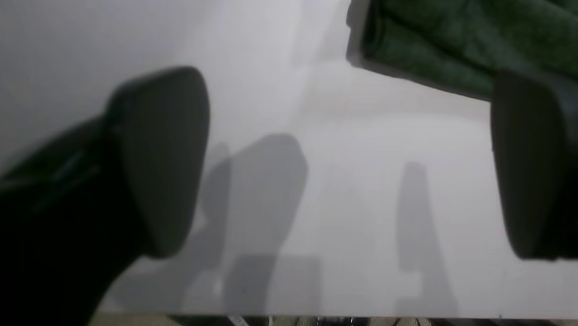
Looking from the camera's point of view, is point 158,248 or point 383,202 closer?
point 158,248

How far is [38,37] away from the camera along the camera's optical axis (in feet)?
0.561

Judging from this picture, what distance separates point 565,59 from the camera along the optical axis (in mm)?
205

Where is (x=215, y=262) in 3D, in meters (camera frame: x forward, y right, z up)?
(0.192, -0.028, -0.039)

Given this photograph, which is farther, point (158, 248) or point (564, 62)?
point (564, 62)

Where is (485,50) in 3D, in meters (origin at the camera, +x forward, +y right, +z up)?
(0.196, 0.092, 0.053)

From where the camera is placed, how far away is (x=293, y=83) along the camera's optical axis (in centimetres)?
18.9

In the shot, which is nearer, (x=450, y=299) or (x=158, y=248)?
(x=158, y=248)

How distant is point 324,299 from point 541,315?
0.118 meters

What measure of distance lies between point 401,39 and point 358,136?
0.153 feet

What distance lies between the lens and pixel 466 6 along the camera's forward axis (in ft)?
0.625

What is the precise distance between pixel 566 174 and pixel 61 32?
17.1cm

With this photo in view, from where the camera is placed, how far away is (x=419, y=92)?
0.651 feet

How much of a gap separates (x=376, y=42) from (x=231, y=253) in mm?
106

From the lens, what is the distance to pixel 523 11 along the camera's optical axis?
195 mm

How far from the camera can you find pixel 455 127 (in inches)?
8.01

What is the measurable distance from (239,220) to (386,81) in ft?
0.284

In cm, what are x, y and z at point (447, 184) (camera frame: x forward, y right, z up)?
(20.6, 7.5, -1.1)

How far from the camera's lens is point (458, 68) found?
19.5 centimetres

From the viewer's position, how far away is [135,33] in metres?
0.176

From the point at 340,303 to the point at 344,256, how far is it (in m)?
0.021
